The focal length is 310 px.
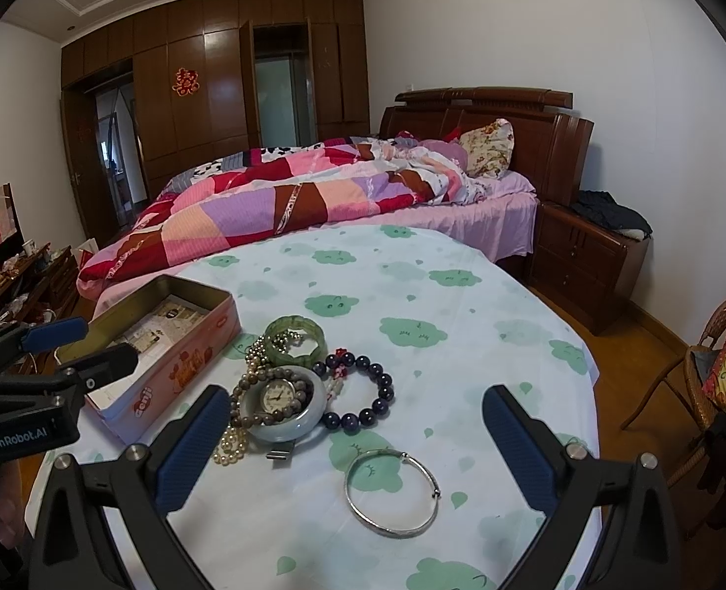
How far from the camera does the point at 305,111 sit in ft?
10.240

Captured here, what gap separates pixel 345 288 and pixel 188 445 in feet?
1.056

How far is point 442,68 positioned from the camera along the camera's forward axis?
1894mm

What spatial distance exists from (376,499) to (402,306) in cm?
22.2

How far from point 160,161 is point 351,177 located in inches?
103.81

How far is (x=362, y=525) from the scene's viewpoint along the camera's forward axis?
0.488 feet

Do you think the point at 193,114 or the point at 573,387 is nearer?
the point at 573,387

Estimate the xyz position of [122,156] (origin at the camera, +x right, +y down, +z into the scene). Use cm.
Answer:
(-348.4, -205.9, 303.8)

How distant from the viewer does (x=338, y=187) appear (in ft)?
3.492

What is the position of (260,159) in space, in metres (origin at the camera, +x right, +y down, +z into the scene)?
(-0.703, -0.940, 1.865)

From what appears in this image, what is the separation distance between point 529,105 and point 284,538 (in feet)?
6.343

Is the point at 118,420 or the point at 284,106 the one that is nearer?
the point at 118,420

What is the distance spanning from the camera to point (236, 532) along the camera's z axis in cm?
13.9

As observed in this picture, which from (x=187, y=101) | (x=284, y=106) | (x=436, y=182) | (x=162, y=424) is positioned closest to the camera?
(x=162, y=424)

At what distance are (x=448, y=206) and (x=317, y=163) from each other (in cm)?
59.6

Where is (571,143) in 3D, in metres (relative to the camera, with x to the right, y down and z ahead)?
(1.019, -0.739, 1.076)

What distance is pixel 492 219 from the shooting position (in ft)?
3.847

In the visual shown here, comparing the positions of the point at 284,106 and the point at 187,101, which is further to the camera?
the point at 284,106

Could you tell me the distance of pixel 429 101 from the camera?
2048 millimetres

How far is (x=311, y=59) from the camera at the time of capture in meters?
2.432

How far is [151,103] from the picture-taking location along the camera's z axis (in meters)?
2.065

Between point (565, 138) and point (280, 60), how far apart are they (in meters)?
3.634

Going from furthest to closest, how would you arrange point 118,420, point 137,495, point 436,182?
point 436,182 → point 118,420 → point 137,495
